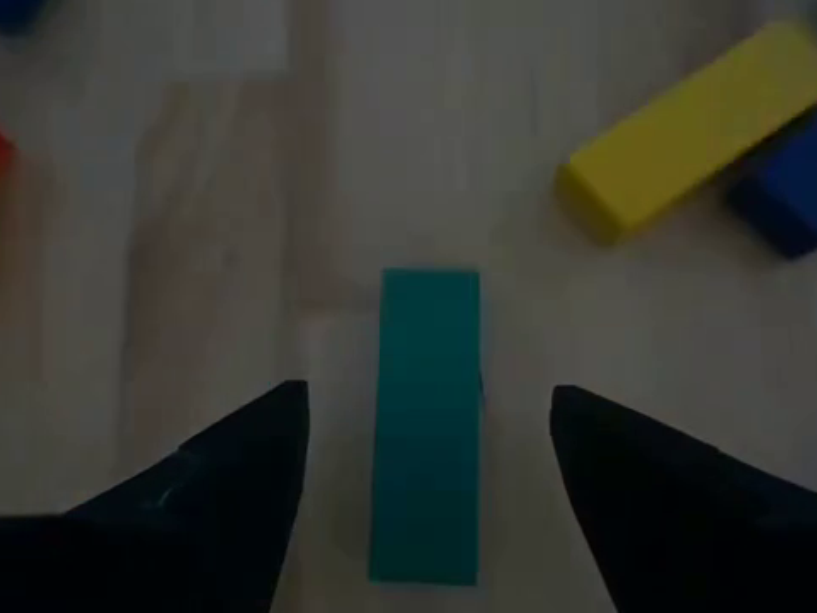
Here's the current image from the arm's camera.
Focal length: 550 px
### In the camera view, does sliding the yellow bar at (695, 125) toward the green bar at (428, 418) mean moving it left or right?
left

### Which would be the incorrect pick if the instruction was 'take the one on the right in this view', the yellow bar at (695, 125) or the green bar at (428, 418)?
the green bar

